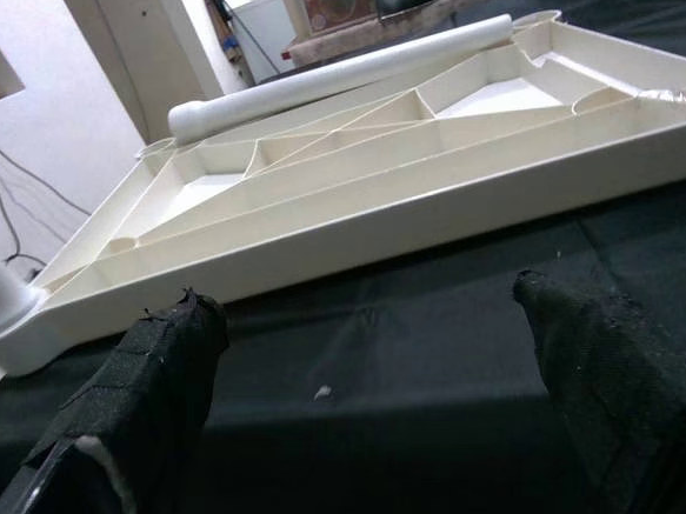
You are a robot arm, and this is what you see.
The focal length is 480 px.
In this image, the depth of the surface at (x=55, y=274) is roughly 319 millimeters.
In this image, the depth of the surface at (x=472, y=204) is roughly 228 millimeters.
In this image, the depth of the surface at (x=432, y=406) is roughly 168 millimeters.
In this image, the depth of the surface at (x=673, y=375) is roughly 62 millimeters.
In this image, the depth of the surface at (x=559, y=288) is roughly 90 millimeters.
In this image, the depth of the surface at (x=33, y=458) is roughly 58 millimeters.
